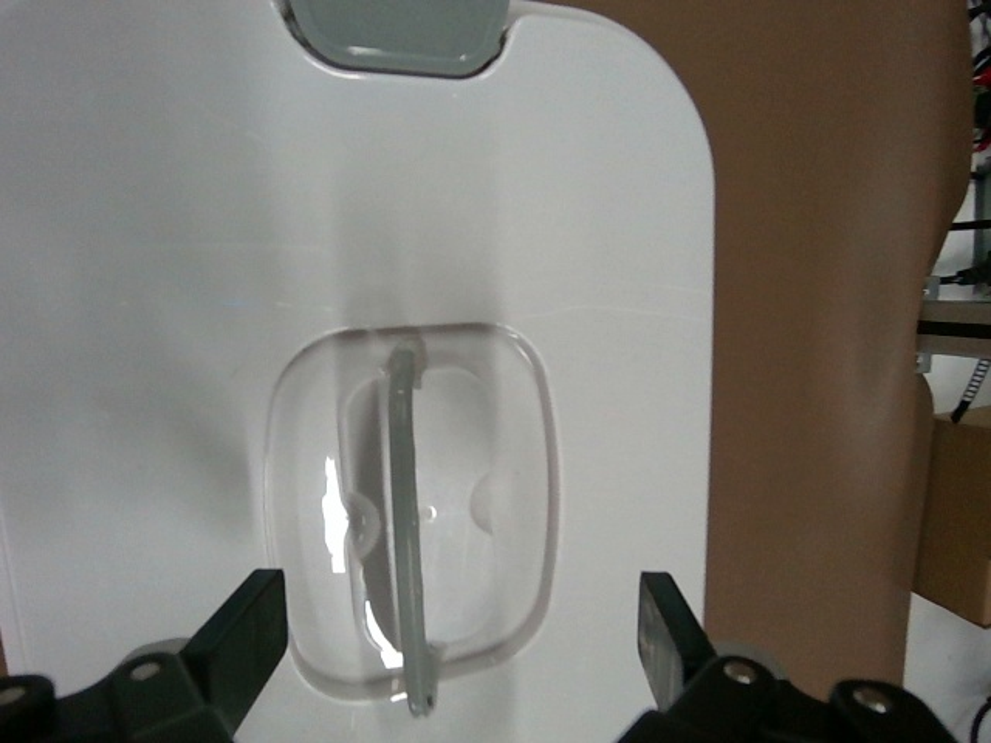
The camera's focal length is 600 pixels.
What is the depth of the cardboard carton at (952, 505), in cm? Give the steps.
Physical span ≈ 16.5 cm
Edges: (952, 423), (952, 610)
Apparent span = 610 - 423 = 187 px
Distance = focal length * physical span / apparent span = 600 * 16.5 / 187 = 52.9 cm
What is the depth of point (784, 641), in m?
0.478
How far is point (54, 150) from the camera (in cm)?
15.7
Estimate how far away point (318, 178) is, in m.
0.187
